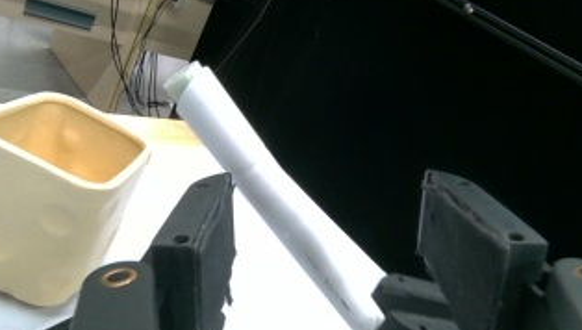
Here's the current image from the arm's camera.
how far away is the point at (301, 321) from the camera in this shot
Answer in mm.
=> 376
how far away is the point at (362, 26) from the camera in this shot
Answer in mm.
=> 1382
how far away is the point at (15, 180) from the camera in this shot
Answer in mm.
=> 211
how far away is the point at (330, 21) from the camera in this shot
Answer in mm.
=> 1464
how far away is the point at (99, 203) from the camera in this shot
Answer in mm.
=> 222
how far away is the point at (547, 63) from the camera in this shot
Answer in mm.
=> 1013
